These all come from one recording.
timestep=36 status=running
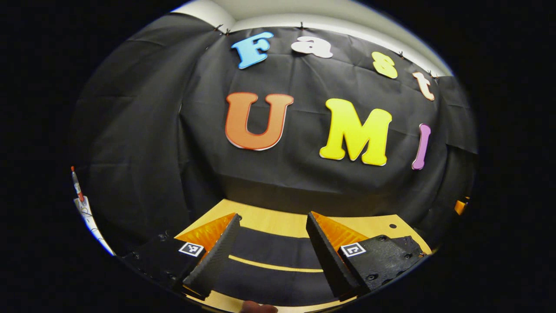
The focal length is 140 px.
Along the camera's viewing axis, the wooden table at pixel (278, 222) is 529 millimetres out.
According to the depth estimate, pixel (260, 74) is 509 millimetres from the camera.
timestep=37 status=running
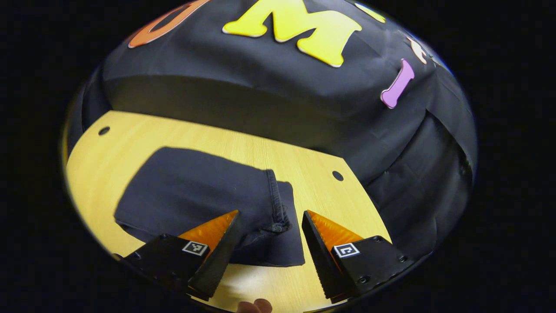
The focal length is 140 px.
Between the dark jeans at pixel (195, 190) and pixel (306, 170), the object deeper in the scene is pixel (306, 170).
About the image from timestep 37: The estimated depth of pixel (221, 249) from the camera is 76 millimetres.
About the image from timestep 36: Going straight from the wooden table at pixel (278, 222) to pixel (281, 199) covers 115 millimetres.
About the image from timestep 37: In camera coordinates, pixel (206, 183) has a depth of 235 millimetres.
